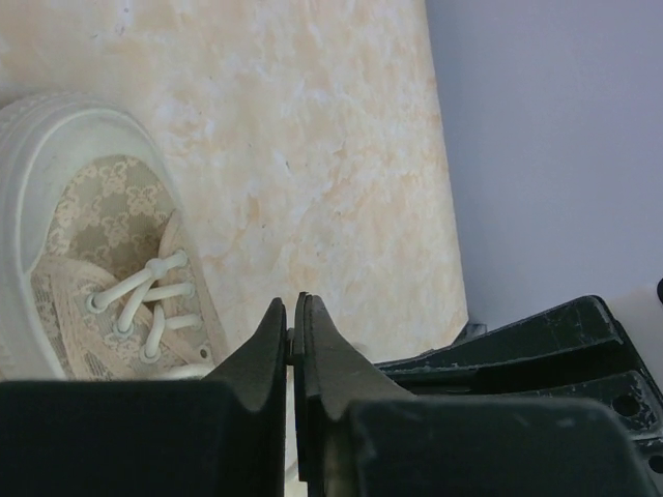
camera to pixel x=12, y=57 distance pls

19.8 centimetres

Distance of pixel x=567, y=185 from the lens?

66.6 centimetres

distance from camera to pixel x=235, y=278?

31.4 centimetres

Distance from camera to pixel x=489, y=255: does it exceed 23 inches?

yes

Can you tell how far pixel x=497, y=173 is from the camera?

71.1 centimetres

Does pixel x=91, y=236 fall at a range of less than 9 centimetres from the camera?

no

